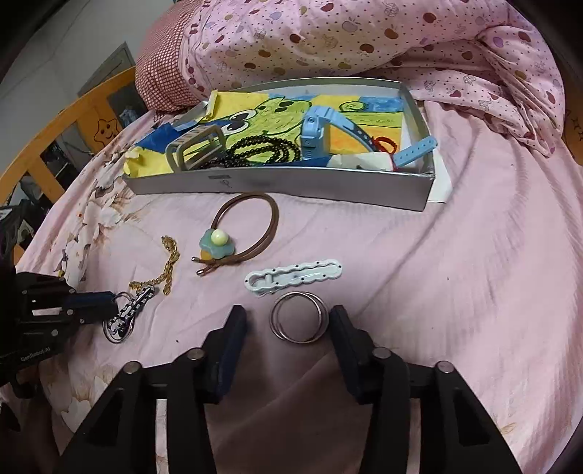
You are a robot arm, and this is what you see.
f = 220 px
The camera's distance to pixel (313,90) comes out to 0.28 metres.
The depth of pixel (370,185) is 0.14 metres.
In camera coordinates, pixel (149,103) has a depth of 0.39 metres.
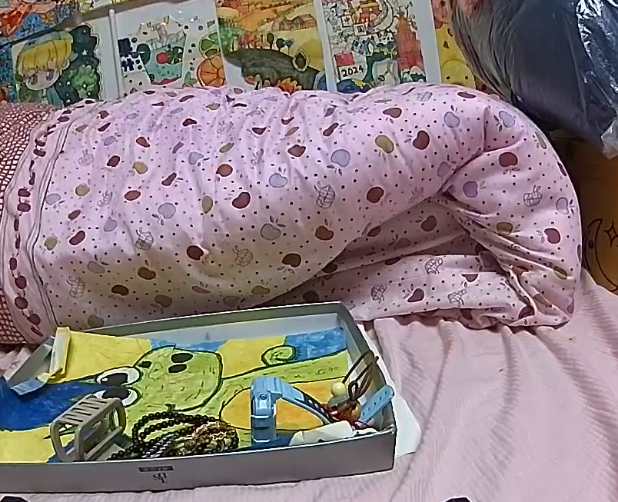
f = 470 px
The camera's distance to pixel (561,378) comes out to 0.35 metres.
The depth of pixel (366,420) is 0.32 metres.
In camera coordinates, pixel (559,129) has a depth of 0.56 metres.
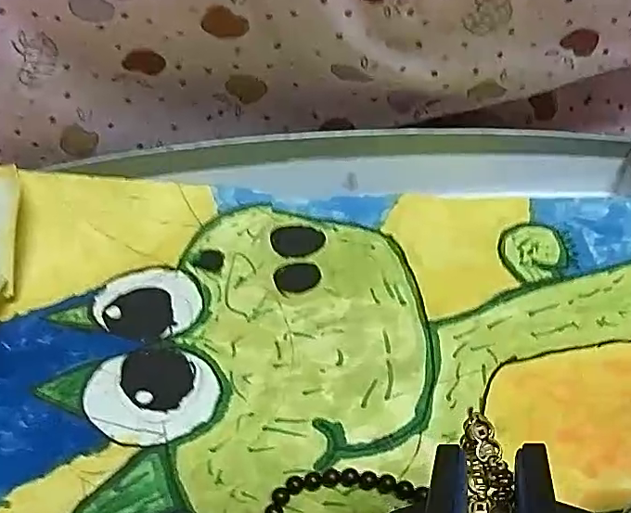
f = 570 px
The camera's distance to pixel (622,399) comes out to 0.18 metres.
The depth of pixel (483,239) is 0.25 metres.
In camera coordinates, pixel (386,438) has a depth of 0.18 metres.
